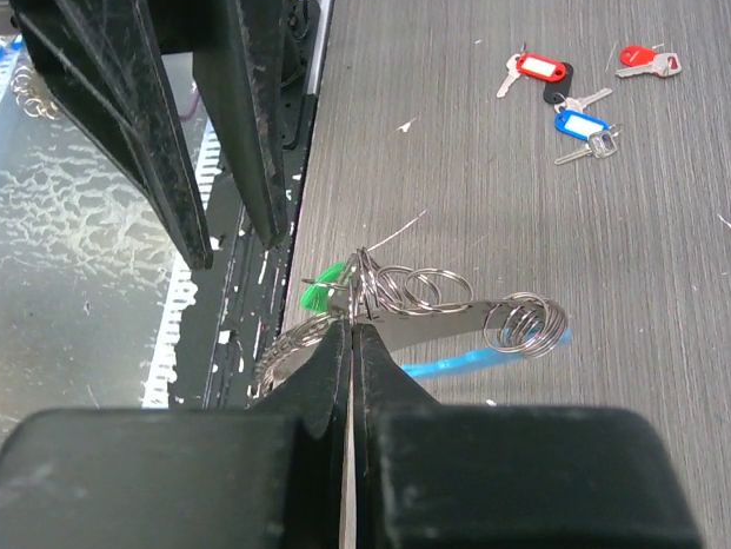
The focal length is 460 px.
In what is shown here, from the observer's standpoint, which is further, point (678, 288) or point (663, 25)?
point (663, 25)

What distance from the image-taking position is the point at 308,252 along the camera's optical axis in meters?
0.449

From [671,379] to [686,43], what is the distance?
0.313 m

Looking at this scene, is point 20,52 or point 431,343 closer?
point 431,343

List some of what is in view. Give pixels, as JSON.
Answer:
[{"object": "keyring", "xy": [507, 308]}]

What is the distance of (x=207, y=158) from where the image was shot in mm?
511

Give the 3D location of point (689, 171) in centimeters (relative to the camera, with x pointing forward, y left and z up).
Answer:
(39.3, -27.5, 8.8)

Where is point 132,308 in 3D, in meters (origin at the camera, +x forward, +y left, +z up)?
(0.473, 0.241, -0.035)

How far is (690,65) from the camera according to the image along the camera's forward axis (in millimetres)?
423

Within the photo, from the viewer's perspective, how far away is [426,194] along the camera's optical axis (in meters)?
0.441

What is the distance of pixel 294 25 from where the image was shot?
52.3 centimetres

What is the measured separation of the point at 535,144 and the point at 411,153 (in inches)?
4.56

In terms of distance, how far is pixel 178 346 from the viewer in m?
0.448

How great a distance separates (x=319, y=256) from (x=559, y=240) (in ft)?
0.711

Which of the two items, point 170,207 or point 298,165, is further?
point 298,165

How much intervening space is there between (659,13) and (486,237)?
281mm

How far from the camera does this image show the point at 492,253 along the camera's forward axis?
409 millimetres

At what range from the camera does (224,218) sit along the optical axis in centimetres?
48.1
